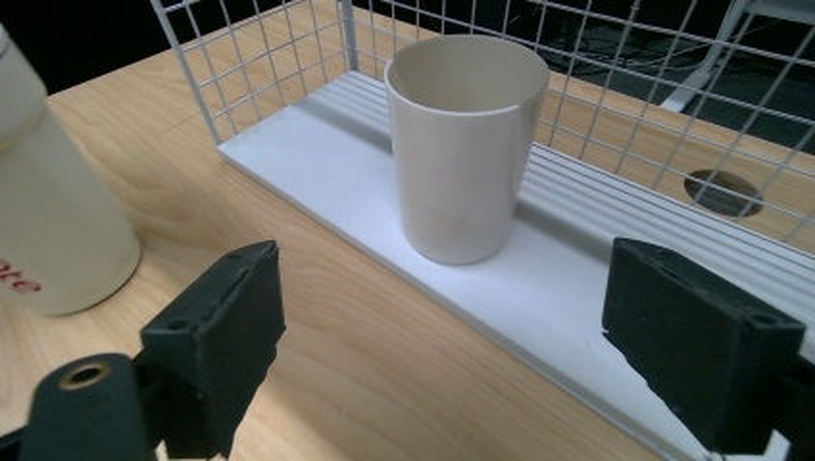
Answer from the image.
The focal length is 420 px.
A ruler laid along the cup located at <466, 81> would read about 5 inches.
Relative to the camera, the cup located at <466, 81> sits at a depth of 9 inches.
